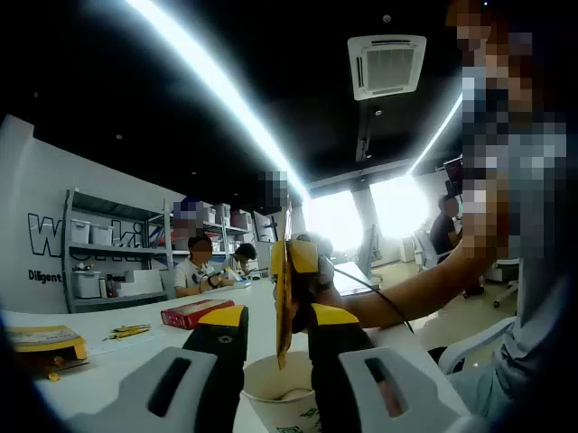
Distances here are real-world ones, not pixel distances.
Operator: what is distance between the spot at pixel (157, 295) and the spot at pixel (283, 317)
Robot: 7.8 feet.
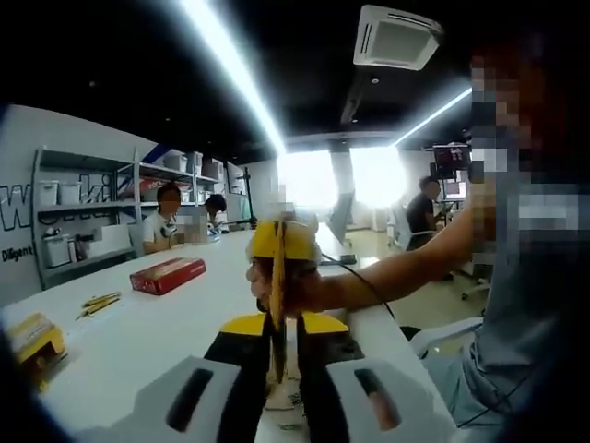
Operator: what is distance between the spot at pixel (241, 196) and the spot at pixel (391, 280)
Robot: 6.7 feet.
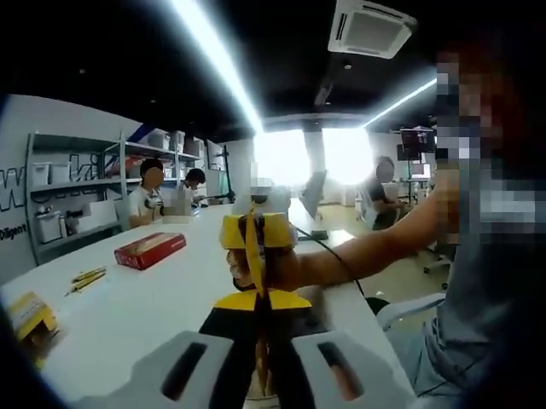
Operator: what is distance between the spot at pixel (364, 135) and the spot at pixel (227, 179)
Robot: 14.5 feet.
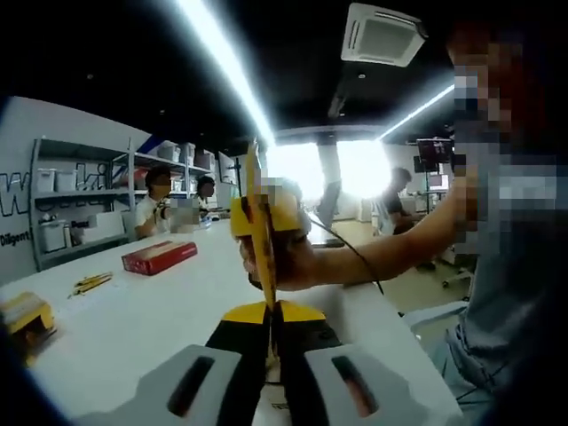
Operator: what is distance between the spot at pixel (241, 313) and the spot at pixel (335, 324)
Robot: 0.6 feet.
